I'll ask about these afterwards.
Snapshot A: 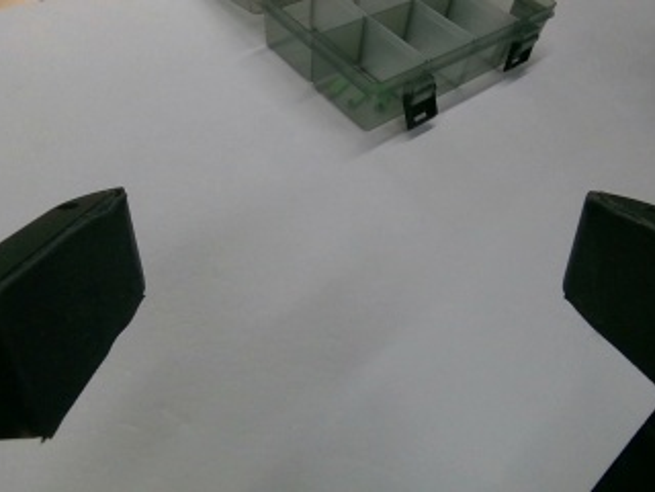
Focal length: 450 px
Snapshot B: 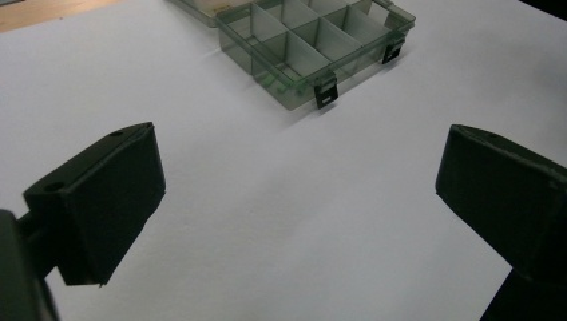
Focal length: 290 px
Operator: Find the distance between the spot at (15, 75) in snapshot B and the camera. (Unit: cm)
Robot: 28.5
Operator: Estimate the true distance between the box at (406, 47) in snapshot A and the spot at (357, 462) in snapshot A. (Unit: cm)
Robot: 25.6
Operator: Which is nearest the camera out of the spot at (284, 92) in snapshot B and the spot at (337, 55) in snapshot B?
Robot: spot at (284, 92) in snapshot B
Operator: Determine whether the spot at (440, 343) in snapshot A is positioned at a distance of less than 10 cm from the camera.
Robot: no
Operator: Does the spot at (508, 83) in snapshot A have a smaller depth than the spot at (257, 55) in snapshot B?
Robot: no
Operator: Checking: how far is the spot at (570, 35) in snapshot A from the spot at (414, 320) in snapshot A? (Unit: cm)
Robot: 34.0
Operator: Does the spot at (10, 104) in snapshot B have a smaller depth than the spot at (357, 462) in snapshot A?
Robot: no
